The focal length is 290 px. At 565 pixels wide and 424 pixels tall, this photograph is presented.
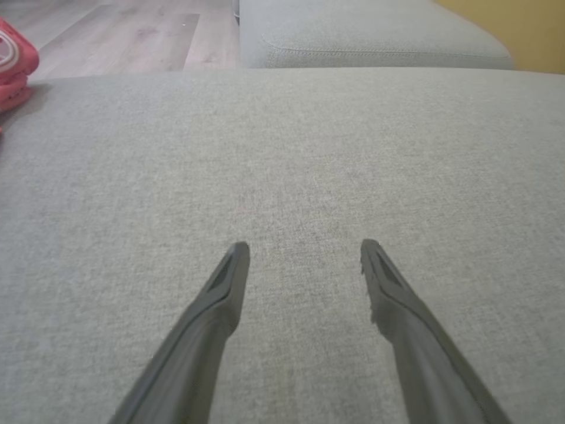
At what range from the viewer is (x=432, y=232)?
0.494 ft

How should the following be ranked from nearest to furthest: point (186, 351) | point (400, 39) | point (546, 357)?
point (186, 351) → point (546, 357) → point (400, 39)

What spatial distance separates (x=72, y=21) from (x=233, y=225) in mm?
2421

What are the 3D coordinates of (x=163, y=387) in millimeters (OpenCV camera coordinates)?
(-24, 35, 57)

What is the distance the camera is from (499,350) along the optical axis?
0.367 feet

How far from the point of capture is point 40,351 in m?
0.115

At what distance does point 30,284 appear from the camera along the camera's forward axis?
0.440 feet

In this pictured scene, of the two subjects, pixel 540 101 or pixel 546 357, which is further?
pixel 540 101

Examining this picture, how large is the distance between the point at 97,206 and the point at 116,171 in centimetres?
3.1

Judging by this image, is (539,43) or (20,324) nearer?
(20,324)

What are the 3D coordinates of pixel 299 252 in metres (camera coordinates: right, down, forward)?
(0.009, 0.020, 0.143)

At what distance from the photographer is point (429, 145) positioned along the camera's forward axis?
204 millimetres

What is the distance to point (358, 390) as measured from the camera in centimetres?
10.4

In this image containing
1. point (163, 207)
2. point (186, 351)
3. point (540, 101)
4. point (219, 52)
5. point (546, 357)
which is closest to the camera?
point (186, 351)

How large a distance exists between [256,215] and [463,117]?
0.202 meters

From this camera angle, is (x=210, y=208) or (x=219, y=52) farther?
(x=219, y=52)

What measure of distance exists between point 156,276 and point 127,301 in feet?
0.051

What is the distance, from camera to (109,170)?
0.618 ft

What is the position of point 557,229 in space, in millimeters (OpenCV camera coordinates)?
(160, 10, 152)

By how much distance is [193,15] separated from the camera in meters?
1.976

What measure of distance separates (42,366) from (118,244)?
0.192ft

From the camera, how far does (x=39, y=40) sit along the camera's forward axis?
5.110 feet

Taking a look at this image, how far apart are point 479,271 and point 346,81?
0.746ft
